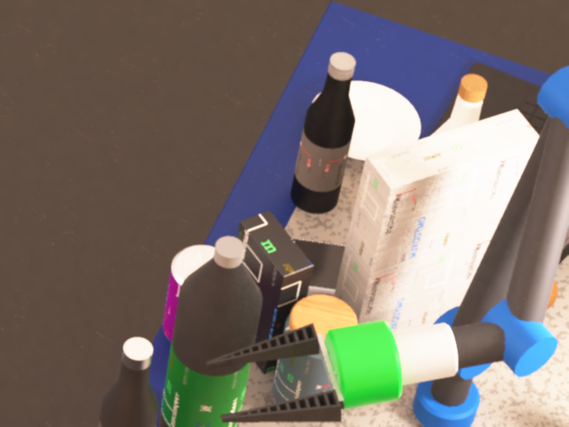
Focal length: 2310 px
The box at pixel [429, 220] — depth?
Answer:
2.57 meters
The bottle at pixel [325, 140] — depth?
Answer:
2.76 meters
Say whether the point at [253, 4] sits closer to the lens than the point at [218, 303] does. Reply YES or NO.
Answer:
NO
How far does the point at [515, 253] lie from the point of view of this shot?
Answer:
2.47 meters
